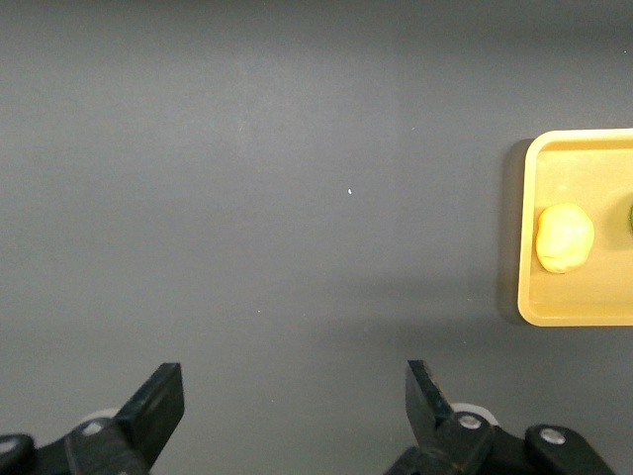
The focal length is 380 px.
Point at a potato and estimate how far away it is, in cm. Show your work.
Location: (564, 237)
Opposite edges: (565, 205), (565, 272)
Apparent size = 272 - 205 = 67 px
Real size ≈ 8.7 cm
Depth = focal length * real size / apparent size = 380 * 8.7 / 67 = 49.3 cm
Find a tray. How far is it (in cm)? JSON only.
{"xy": [583, 302], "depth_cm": 54.5}
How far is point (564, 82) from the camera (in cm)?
50.7
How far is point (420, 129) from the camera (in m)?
0.524
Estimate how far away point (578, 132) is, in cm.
48.9
